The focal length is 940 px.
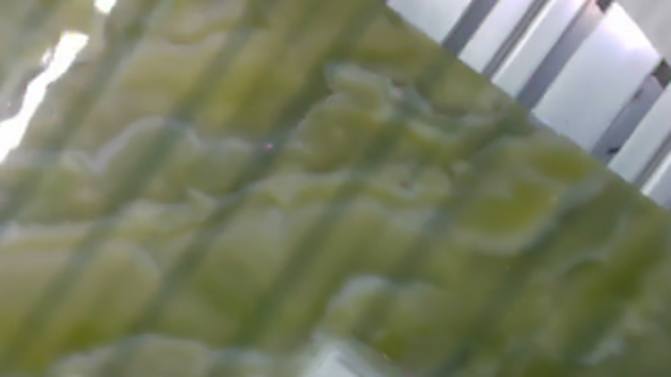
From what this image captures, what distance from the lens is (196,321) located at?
41.8cm

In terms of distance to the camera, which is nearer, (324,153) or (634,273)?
(634,273)

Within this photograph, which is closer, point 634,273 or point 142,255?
point 634,273

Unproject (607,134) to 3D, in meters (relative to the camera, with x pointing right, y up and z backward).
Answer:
(0.116, 0.023, -0.397)

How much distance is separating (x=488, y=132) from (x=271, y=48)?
0.10m

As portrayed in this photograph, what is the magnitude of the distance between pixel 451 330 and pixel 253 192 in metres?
0.11

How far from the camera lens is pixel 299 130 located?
0.42 meters

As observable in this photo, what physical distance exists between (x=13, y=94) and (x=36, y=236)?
0.213 ft

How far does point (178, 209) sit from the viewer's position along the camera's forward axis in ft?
1.39

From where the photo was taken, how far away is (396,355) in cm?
40.3

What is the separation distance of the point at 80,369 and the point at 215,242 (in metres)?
0.08

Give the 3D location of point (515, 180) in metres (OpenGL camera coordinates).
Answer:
(0.077, 0.004, -0.401)

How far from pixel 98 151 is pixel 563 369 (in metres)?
0.23

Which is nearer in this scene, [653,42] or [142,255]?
[653,42]

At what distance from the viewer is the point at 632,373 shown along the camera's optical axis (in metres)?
0.39

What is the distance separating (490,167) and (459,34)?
6.0 cm

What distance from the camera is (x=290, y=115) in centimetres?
41.9

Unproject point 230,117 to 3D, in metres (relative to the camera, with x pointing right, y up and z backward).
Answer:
(-0.046, 0.031, -0.423)

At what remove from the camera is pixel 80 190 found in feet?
1.41

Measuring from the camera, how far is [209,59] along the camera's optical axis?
16.79 inches

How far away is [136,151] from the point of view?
428mm
